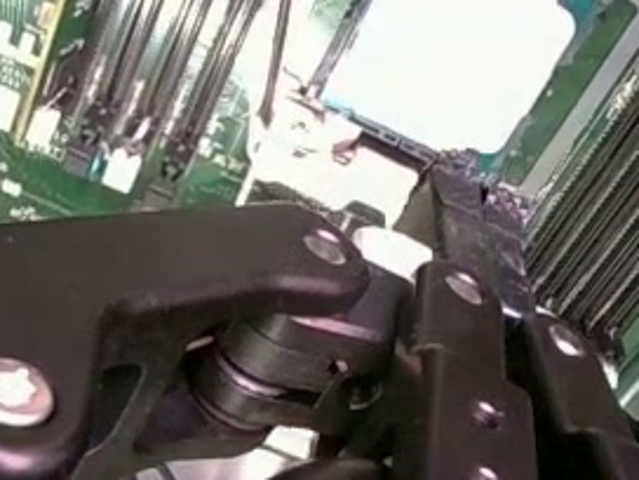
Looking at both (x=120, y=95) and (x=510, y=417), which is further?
(x=120, y=95)

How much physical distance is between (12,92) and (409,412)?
6.97 inches

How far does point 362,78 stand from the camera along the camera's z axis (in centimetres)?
21.7

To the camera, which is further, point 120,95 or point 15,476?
point 120,95

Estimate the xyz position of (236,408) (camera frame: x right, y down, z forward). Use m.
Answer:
(-0.010, 0.020, 0.109)

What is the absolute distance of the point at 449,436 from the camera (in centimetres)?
8.6

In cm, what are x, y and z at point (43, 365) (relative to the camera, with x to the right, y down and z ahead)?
(-2.2, 1.0, 7.6)

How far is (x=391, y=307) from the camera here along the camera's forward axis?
11.9 cm

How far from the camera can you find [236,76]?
0.23 m

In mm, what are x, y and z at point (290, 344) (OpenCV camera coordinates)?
(-3, 12, 108)

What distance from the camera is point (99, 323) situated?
8.4 centimetres

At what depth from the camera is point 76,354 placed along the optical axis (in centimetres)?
7.9

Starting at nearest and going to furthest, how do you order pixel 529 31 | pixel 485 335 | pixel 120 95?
1. pixel 485 335
2. pixel 529 31
3. pixel 120 95

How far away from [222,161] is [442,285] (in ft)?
0.44

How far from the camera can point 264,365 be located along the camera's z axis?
10.9 centimetres

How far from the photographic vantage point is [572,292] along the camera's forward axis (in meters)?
0.24

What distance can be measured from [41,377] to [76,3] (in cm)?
14.1

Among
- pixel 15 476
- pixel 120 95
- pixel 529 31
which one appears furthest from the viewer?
pixel 120 95

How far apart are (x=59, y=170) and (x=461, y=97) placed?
10.6 centimetres

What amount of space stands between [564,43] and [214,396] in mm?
134

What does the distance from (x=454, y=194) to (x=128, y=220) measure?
0.223 ft

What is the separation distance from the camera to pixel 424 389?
0.09 metres

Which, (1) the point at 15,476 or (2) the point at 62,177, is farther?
(2) the point at 62,177
